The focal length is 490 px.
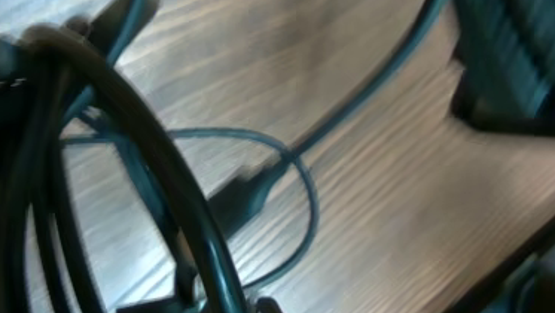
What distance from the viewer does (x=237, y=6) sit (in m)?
0.32

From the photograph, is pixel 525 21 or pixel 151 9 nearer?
pixel 525 21

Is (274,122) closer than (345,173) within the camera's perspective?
Yes

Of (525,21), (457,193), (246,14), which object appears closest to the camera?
(525,21)

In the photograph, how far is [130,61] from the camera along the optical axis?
289 millimetres

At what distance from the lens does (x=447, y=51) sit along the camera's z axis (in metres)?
0.40

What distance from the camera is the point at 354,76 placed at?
366mm

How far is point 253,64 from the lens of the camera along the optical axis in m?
0.33

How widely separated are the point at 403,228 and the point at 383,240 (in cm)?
2.3

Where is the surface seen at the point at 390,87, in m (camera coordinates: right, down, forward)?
(0.088, -0.054, 0.383)

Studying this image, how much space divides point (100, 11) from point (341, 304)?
27.8 centimetres

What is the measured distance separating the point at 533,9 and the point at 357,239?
0.30 metres

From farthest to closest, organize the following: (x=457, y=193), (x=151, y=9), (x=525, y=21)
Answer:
1. (x=457, y=193)
2. (x=151, y=9)
3. (x=525, y=21)

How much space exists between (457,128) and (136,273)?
28.7cm

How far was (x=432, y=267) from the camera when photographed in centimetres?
42.9

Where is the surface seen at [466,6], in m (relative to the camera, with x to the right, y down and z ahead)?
(0.042, -0.033, 0.108)

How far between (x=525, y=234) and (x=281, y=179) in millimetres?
278

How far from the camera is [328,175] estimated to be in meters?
0.37

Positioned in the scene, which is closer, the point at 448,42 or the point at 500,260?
the point at 448,42

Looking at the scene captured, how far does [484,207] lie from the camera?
1.477ft

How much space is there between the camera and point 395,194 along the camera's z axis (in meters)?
0.40

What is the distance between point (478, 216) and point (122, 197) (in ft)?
1.04

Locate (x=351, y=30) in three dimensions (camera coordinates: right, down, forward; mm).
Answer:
(54, -93, 359)
